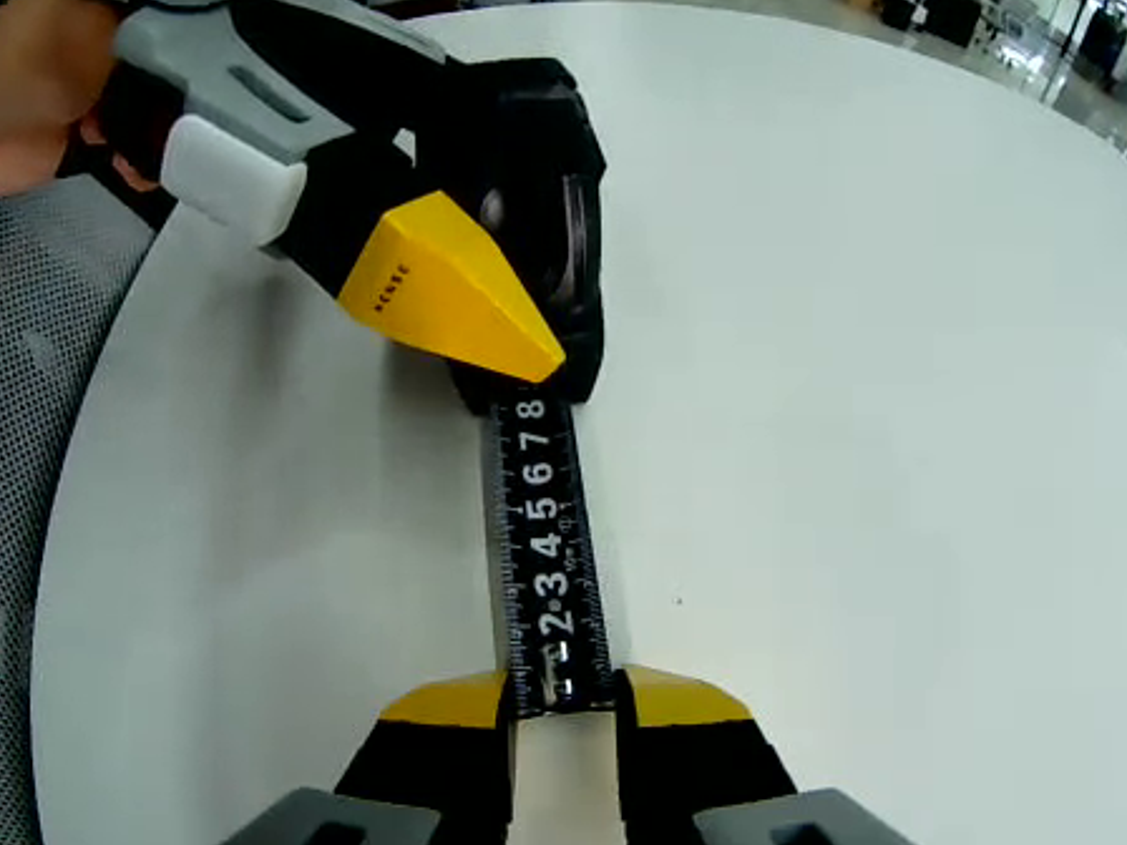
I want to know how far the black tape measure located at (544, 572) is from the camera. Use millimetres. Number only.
121
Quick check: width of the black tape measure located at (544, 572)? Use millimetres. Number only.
23
